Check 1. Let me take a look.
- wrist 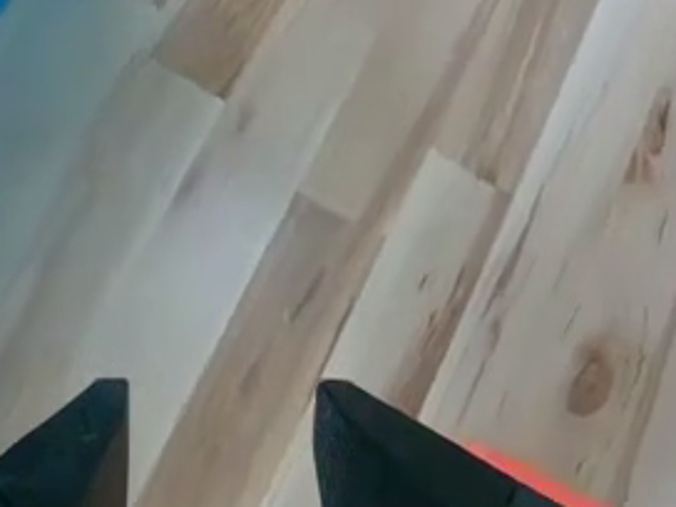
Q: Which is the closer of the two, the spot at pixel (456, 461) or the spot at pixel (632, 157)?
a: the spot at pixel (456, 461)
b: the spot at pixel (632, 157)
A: a
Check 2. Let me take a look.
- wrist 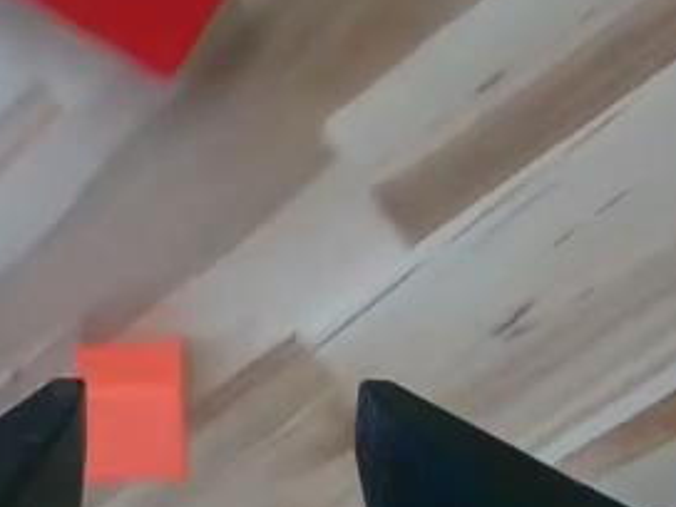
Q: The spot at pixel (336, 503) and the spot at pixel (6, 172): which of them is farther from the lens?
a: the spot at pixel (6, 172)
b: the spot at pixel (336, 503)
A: b
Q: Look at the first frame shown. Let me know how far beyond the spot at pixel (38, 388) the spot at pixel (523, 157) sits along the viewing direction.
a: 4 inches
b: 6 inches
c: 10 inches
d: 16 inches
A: a
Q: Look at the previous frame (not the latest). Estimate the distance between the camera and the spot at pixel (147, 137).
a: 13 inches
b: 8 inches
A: a
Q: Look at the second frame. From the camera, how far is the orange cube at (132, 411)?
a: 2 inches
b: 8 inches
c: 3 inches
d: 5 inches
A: b
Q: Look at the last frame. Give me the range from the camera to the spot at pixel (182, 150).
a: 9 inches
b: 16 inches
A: a
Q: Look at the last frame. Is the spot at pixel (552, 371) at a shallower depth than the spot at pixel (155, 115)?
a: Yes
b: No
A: b
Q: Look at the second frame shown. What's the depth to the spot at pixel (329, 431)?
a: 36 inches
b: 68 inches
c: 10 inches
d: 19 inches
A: c
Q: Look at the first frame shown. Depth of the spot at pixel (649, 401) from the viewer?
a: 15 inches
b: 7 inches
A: a
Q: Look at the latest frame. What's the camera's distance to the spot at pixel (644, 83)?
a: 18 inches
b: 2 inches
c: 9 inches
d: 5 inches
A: c
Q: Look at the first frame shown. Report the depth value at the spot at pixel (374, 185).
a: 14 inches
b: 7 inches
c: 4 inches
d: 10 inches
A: a
